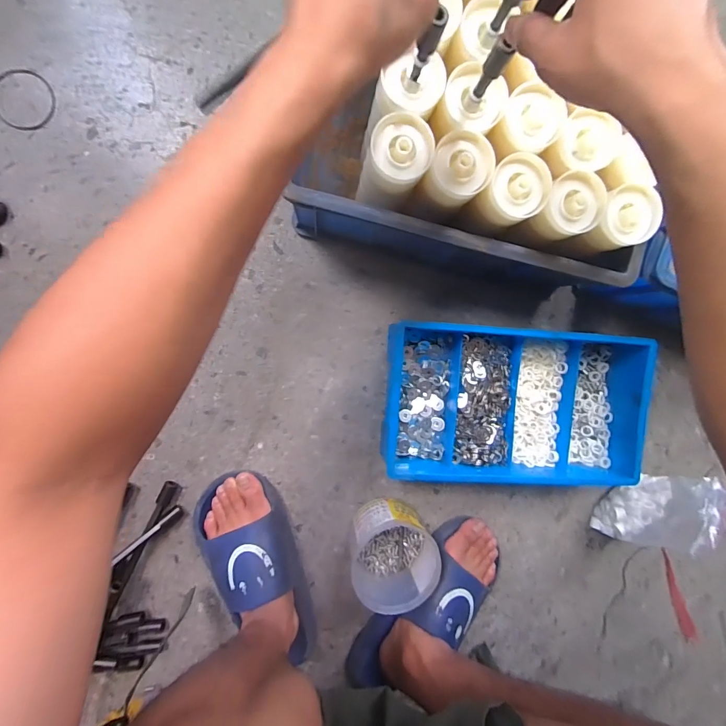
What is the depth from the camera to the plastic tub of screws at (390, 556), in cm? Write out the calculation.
Edges: (395, 499), (395, 615)
Real size across the view ≈ 16.0 cm
Size in pixels = 615 - 499 = 116 px
Focal length ≈ 370 px
Distance = focal length * real size / size in pixels = 370 * 16.0 / 116 = 51.0 cm
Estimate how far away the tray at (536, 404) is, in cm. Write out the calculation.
Edges: (385, 400), (649, 416)
Real size across the view ≈ 36.6 cm
Size in pixels = sqrt((649 - 385)^2 + (416 - 400)^2) = 264 px
Distance = focal length * real size / size in pixels = 370 * 36.6 / 264 = 51.3 cm
